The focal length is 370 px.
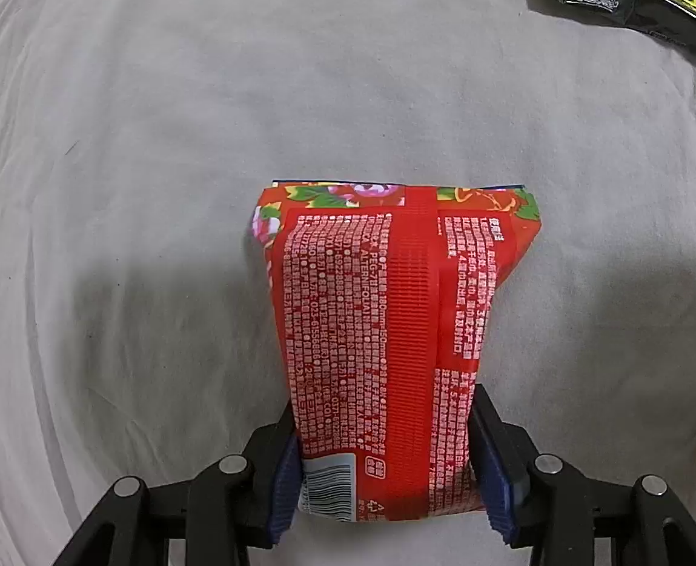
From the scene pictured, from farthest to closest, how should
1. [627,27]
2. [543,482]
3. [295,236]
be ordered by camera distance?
[627,27]
[295,236]
[543,482]

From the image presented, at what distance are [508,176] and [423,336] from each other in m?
0.090

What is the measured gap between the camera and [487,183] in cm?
13.6

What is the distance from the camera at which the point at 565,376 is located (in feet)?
0.441

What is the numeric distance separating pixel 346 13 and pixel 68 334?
213 mm

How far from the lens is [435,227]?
85 mm

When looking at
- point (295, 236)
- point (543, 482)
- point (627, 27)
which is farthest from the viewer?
point (627, 27)

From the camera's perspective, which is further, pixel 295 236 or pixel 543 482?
pixel 295 236

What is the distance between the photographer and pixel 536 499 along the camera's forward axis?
0.061 metres

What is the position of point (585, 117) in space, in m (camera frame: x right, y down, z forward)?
(0.103, -0.075, 0.130)

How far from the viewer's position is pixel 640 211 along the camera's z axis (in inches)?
5.02

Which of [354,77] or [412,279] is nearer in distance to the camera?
[412,279]

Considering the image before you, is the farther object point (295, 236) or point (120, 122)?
point (120, 122)

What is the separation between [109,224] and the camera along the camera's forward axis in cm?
15.5

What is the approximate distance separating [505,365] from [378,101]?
0.391ft

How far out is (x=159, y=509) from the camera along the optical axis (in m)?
0.062

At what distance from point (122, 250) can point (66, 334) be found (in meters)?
0.064

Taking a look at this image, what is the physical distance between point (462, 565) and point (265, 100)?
0.242 m

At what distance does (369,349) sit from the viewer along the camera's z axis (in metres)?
0.083

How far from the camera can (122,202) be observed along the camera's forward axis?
6.04 inches

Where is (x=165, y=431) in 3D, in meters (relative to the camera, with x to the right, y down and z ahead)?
(-0.090, 0.070, 0.154)

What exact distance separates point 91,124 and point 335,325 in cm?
18.2

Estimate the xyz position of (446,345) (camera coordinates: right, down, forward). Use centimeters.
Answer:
(2.2, 1.4, 8.1)
